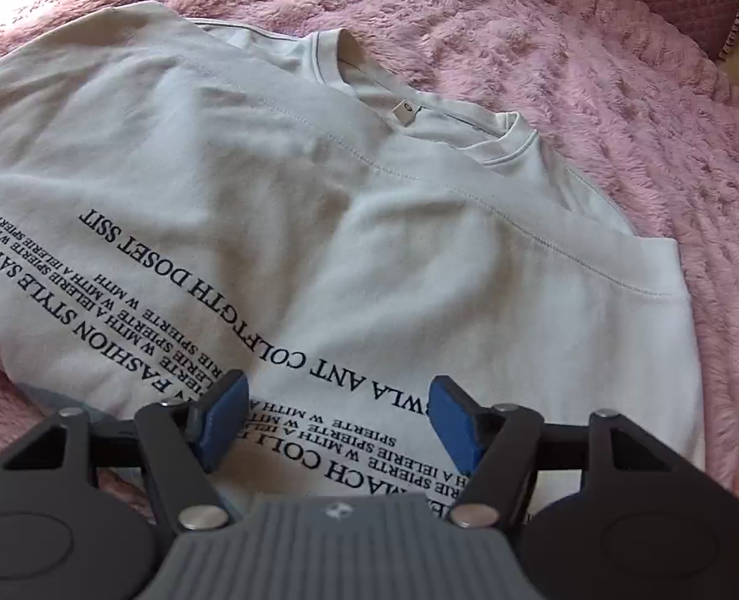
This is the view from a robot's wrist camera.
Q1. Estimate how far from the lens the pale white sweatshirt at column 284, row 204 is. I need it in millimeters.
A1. It's about 226 millimeters away.

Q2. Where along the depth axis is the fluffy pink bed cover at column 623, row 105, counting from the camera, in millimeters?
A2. 566 millimeters.

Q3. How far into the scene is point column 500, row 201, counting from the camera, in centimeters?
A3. That's 28.8 centimeters.

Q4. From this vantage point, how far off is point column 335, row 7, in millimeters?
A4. Roughly 434 millimeters from the viewpoint.

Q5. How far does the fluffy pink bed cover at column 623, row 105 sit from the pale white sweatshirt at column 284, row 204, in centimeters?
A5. The distance is about 59.0 centimeters.

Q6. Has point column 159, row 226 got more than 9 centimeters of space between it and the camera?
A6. Yes.

